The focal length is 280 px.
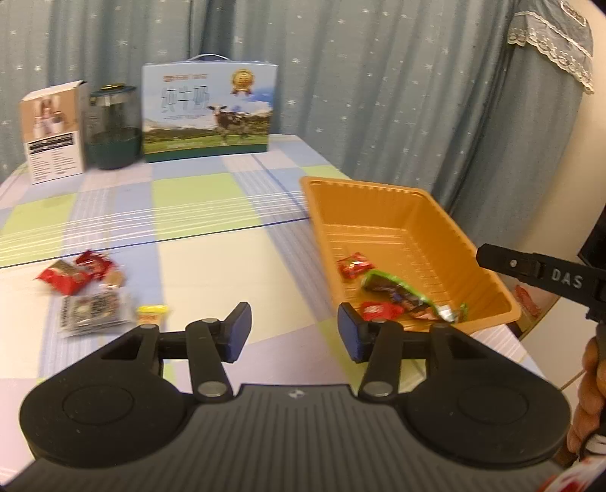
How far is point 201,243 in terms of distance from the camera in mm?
347

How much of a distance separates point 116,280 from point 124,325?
63 mm

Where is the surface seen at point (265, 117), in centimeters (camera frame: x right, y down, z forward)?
(-6.4, -26.3, 56.7)

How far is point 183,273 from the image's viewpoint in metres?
0.30

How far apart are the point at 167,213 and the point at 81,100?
32.9cm

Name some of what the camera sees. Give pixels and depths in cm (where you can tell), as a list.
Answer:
- dark green jar (112, 128): 42.6 cm
- milk gift box (207, 110): 50.3 cm
- small red candy (353, 264): 33.1 cm
- dark clear packet (94, 313)
- green-edged packet (398, 290): 29.1 cm
- orange tray (378, 187): 41.0 cm

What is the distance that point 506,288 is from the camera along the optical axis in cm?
25.4

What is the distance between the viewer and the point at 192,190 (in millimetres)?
444

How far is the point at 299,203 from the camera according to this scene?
1.491ft

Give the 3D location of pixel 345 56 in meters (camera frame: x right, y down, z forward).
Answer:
(0.152, -0.555, 0.719)

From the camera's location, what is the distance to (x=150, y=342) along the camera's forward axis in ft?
0.26

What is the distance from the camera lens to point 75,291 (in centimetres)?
23.0

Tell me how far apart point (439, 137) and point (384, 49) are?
425mm

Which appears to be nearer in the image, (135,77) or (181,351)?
(181,351)

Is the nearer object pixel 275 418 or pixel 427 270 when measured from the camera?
pixel 275 418

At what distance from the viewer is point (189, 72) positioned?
44.2 cm

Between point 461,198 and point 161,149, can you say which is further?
point 461,198
